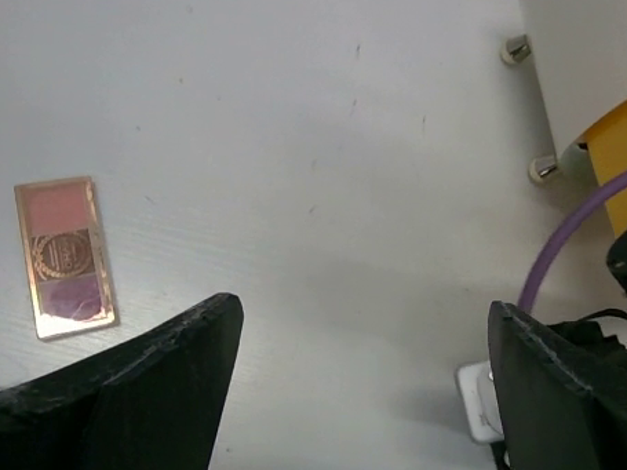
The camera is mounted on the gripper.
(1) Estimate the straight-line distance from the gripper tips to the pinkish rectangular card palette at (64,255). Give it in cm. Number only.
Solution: 29.0
